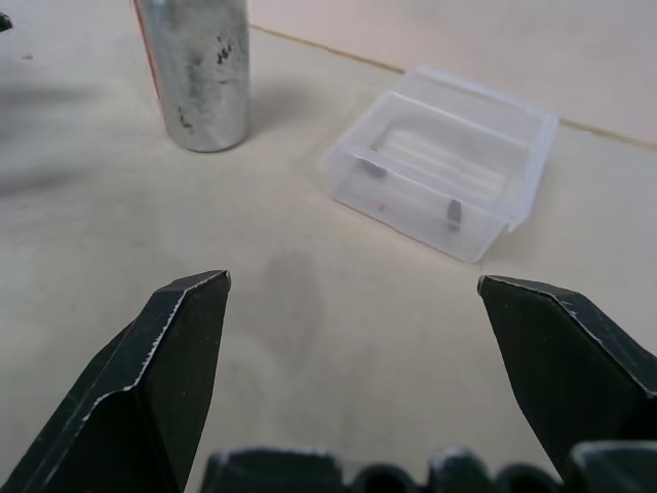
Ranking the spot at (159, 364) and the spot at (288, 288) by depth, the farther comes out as the spot at (288, 288).
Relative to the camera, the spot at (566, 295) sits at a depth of 75 millimetres.
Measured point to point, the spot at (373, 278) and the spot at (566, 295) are 136 millimetres apart.
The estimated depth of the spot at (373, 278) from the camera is 210 millimetres.
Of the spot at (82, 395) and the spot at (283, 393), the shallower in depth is the spot at (82, 395).
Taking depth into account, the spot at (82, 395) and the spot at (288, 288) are 148 millimetres apart.
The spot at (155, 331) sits 66 millimetres from the camera.
